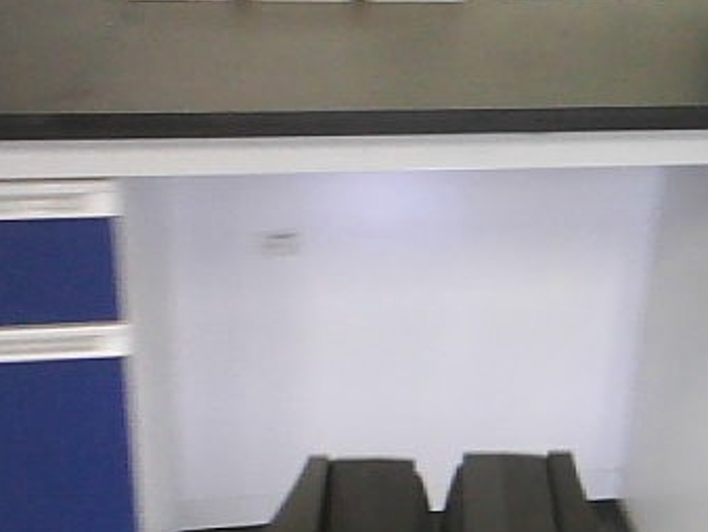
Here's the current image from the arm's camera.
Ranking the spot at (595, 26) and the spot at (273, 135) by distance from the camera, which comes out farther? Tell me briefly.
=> The spot at (595, 26), it's more distant.
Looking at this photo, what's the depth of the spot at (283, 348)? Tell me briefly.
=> About 4.7 feet.
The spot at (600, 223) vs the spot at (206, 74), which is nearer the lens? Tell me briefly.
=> The spot at (206, 74), it seems.
